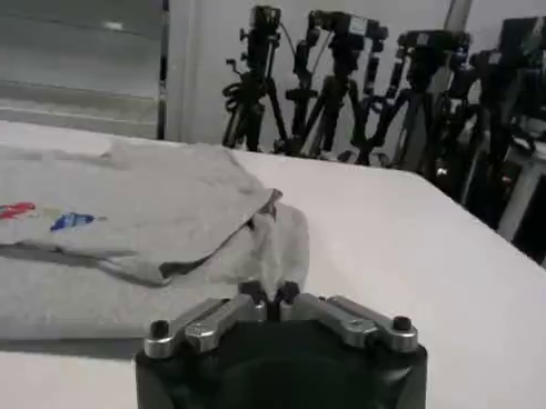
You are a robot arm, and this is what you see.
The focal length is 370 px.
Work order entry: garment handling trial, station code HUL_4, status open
Input: Work out how far the surface at (x=512, y=142) is from the camera's viewpoint.
Output: That's 1.137 m.
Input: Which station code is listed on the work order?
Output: HUL_4
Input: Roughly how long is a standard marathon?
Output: About 42.2 kilometres
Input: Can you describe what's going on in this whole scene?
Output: A robotic gripper is at the near edge of a white table, with a rumpled grey piece of fabric bearing small red and blue designs lying on the left. Behind the table, several black tripods with equipment on top stand in front of a pale wall.
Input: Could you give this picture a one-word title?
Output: Laundry
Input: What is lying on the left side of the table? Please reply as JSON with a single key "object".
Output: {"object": "folded grey cloth"}
